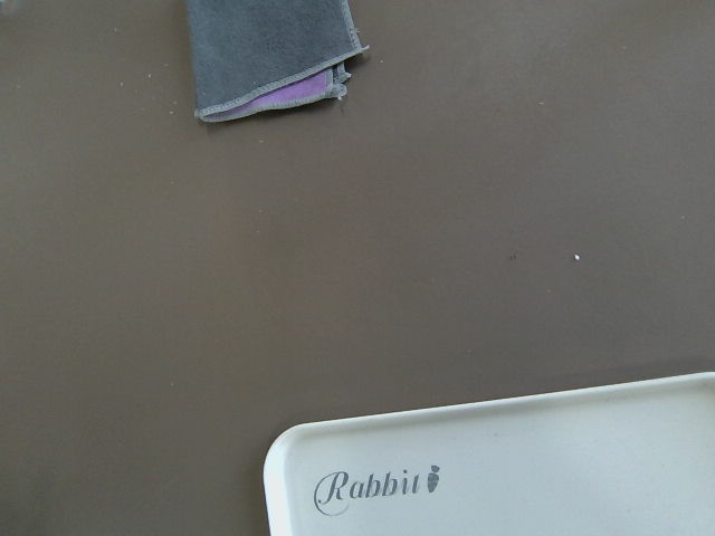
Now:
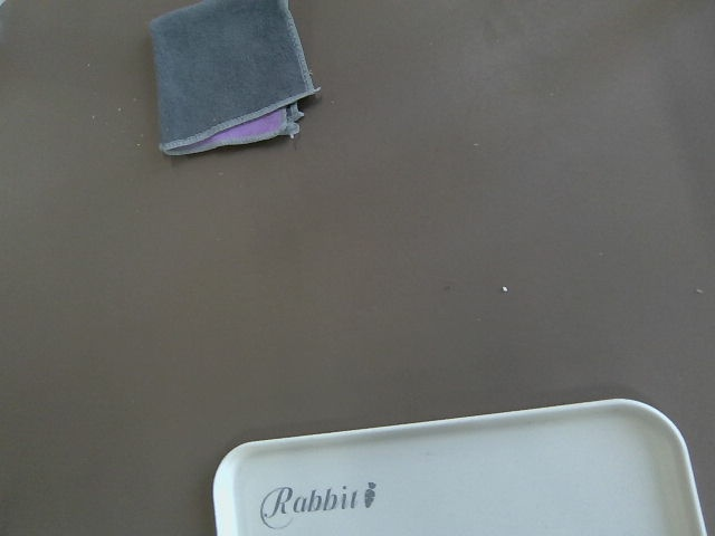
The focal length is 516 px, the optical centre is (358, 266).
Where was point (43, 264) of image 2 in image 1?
[71, 241]
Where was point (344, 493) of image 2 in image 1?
[405, 477]
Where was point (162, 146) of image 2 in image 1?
[198, 112]
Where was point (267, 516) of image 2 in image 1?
[321, 502]
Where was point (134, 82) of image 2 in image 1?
[165, 46]
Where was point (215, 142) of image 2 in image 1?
[255, 107]
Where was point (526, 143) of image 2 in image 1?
[598, 100]
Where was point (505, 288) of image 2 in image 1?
[577, 256]
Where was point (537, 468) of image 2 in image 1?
[618, 447]
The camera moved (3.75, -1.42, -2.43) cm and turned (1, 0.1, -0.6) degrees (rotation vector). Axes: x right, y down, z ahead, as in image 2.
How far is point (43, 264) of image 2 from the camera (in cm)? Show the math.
Same point in image 1: (71, 241)
Lens distortion: small
With the camera's turn undone = (71, 241) rotated by (-1, -0.1, 0.6) degrees = (70, 247)
Disparity in x = 70 - 43 = 27 px
Pixels from centre = 70 - 358 = -288 px
Depth = (focal length * move right - pixels from centre * move ahead) / disparity = (516 * 3.75 - (-288) * (-2.43)) / 27 = (1935 - 699.84) / 27 = 1235.16 / 27 = 45.7 cm
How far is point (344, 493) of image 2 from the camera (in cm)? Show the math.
Same point in image 1: (405, 477)
Lens distortion: small
With the camera's turn undone = (405, 477) rotated by (-1, -0.1, 0.6) degrees = (402, 488)
Disparity in x = 402 - 344 = 58 px
Pixels from centre = 402 - 358 = 44 px
Depth = (focal length * move right - pixels from centre * move ahead) / disparity = (516 * 3.75 - 44 * (-2.43)) / 58 = (1935 - (-106.92)) / 58 = 2041.92 / 58 = 35.2 cm
